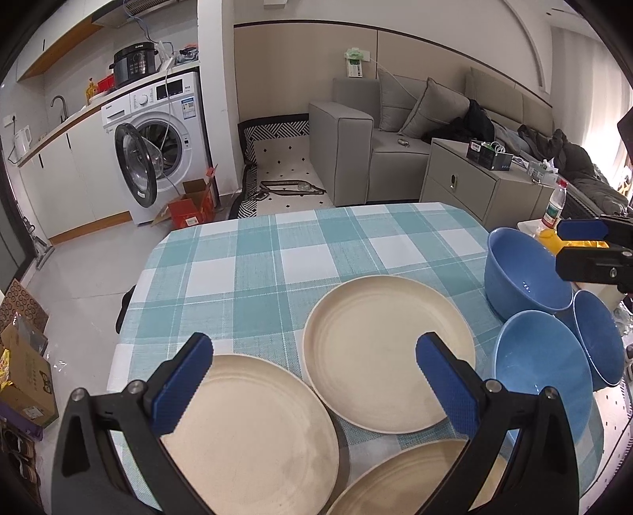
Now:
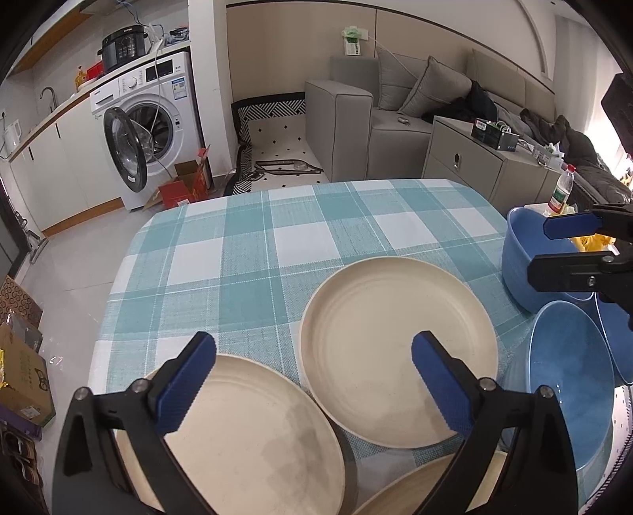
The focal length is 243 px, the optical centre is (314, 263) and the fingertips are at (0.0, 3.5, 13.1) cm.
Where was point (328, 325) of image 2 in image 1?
[326, 333]
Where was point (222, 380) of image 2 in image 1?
[235, 377]
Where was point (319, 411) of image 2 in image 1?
[319, 402]
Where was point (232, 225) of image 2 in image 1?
[243, 245]
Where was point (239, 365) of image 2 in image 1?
[249, 363]
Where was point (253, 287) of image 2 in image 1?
[262, 300]
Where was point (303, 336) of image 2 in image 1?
[305, 342]
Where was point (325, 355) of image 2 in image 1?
[324, 357]
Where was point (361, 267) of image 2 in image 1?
[356, 284]
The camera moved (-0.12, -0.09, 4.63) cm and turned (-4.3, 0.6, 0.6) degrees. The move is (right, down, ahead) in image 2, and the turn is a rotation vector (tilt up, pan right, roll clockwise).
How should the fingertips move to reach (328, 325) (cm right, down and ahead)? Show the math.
In image 1: (326, 333)
Lens distortion: too large to triangulate
Estimated depth ≈ 23.6 cm
Right of the camera ≈ 1.3 cm
Down from the camera ≈ 6.2 cm
Offset = (right, down, depth) − fingertips = (1.3, 6.2, 23.6) − (0.0, 3.5, 13.1) = (1.3, 2.7, 10.5) cm
Between the fingers? no
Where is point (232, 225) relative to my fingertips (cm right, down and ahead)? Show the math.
In image 1: (243, 245)
Lens distortion: small
With the camera's turn undone = (243, 245) rotated by (4.3, -0.6, -0.6) degrees = (239, 227)
Shift in x = 239 − 232 = 7 px, too small to triangulate
Estimated depth ≈ 34.8 cm
Right of the camera ≈ -12.5 cm
Down from the camera ≈ -5.7 cm
Offset = (right, down, depth) − fingertips = (-12.5, -5.7, 34.8) − (0.0, 3.5, 13.1) = (-12.5, -9.2, 21.7) cm
Between the fingers? no
